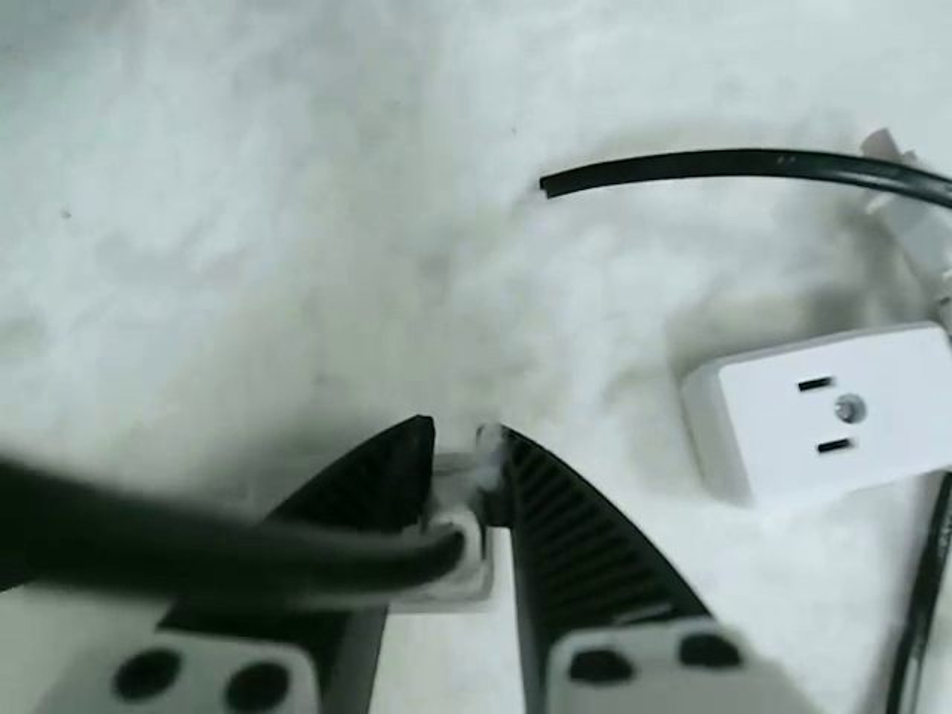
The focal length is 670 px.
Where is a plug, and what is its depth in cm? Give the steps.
Location: (821, 417)
Edge pixels: (810, 341), (842, 491)
Span in the image = √((842 - 810)² + (491 - 341)²) = 153 px
Real span ≈ 2.6 cm
Distance from the camera = focal length × real span / span in the image = 670 × 2.6 / 153 = 11.4 cm
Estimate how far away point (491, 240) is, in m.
0.144
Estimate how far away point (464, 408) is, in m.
0.137
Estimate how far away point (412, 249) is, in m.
0.144
